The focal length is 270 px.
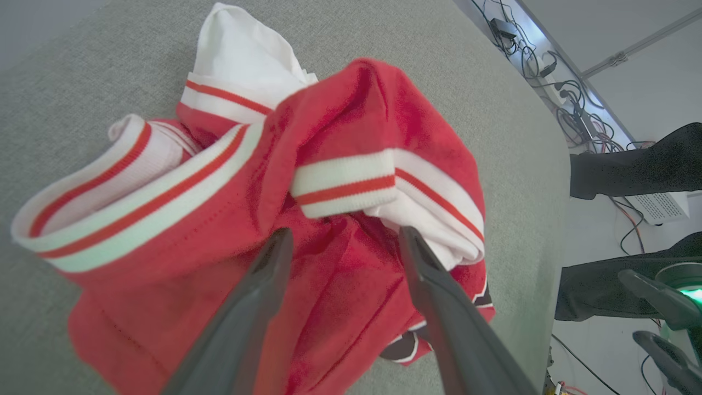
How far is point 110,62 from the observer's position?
0.547 feet

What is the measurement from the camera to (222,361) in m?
0.057

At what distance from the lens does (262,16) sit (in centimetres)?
22.7

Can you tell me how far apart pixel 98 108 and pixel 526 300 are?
1.351 ft

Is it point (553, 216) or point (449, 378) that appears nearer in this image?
point (449, 378)

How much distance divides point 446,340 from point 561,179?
475mm

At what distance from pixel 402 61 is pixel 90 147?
0.927 feet

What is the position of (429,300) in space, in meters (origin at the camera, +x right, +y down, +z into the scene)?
(0.023, 0.031, 0.076)

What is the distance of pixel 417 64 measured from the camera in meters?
0.314

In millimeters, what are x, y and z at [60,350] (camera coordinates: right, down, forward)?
(-131, 73, 114)

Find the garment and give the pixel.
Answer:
(356,126)

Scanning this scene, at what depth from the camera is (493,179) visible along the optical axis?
0.321 metres

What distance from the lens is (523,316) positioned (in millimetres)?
286

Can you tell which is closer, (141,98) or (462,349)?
(462,349)

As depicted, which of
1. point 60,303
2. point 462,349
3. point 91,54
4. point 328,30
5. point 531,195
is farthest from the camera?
point 531,195

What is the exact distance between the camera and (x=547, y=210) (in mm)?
372

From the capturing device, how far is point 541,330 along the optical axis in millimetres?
301

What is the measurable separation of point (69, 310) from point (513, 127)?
47.8 cm
